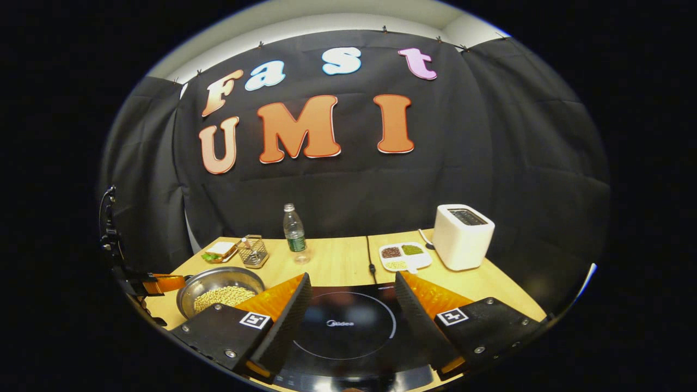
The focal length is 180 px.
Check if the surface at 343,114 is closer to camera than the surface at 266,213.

yes

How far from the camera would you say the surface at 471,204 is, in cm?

around 77.1 cm

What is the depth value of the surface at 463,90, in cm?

around 60.3 cm

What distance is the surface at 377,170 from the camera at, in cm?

around 74.5 cm

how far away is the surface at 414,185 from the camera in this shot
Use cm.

around 76.2 cm

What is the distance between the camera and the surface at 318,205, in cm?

around 78.6 cm

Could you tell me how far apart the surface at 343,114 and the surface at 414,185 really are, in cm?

around 48.2 cm

